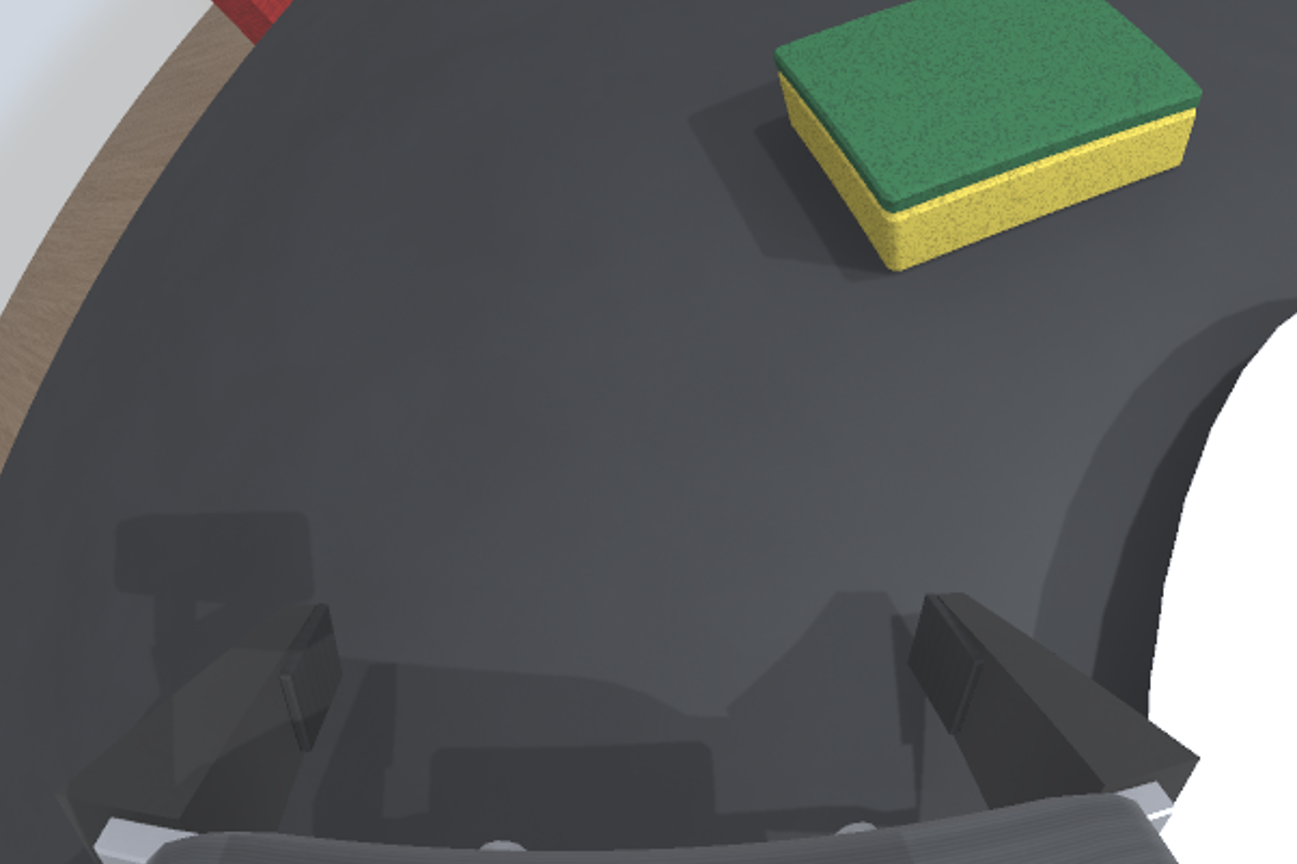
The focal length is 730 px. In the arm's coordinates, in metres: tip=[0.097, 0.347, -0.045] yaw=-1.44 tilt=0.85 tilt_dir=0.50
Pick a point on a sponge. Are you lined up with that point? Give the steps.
Sponge: at (983, 108)
Spot straight below the gripper: (679, 662)
Gap right in the image ≈ 0.091 m
Gap up in the image ≈ 0.108 m
Image right, in the arm's axes = (cos(yaw), sin(yaw)) = (cos(-1.44), sin(-1.44)) = (0.130, -0.991)
Image up, in the arm's axes = (-sin(yaw), cos(yaw)) = (0.991, 0.130)
Move = gap right × image right + gap up × image up = 0.091 × (0.130, -0.991) + 0.108 × (0.991, 0.130) = (0.119, -0.076) m
New position = tip + move = (0.097, 0.347) + (0.119, -0.076) = (0.216, 0.271) m
Length of the move = √(0.119² + (-0.076)²) = 0.141 m
Lined up (within 0.02 m)? 0.141 ≥ 0.02, so no
